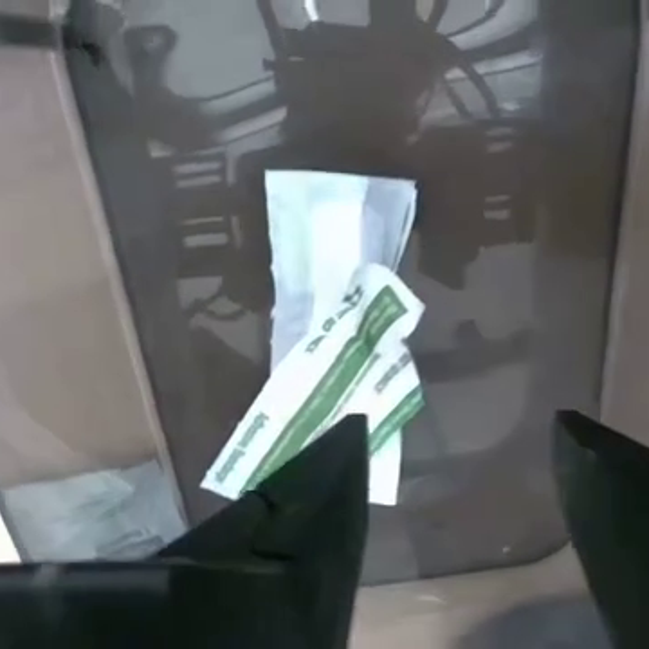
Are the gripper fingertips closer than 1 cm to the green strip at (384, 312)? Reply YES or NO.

NO.

